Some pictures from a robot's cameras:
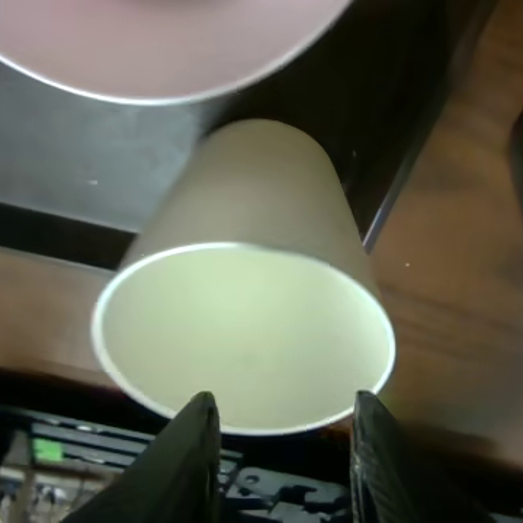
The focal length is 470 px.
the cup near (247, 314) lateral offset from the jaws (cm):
1.2 left
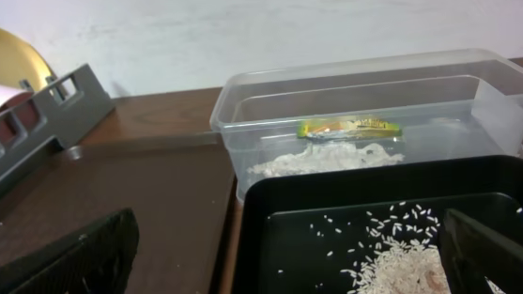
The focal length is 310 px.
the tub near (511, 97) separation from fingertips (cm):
26.6
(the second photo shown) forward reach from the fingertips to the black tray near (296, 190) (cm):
18.2
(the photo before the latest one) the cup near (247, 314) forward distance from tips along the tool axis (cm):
7.6
